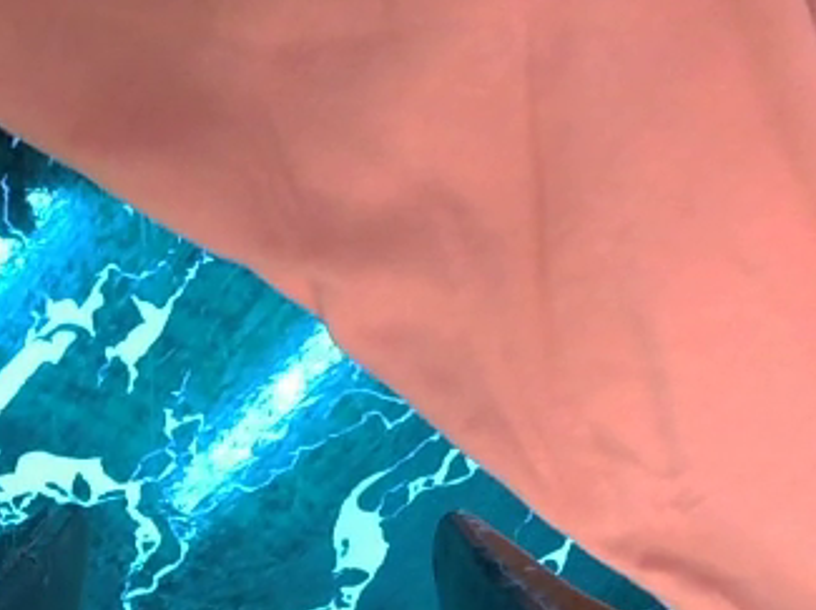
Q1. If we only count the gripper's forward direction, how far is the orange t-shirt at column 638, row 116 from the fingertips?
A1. The approach depth from the fingertips to the orange t-shirt at column 638, row 116 is about 9.7 cm.

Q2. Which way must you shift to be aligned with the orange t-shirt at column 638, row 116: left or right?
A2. For alignment with the orange t-shirt at column 638, row 116, the direction of travel is right.

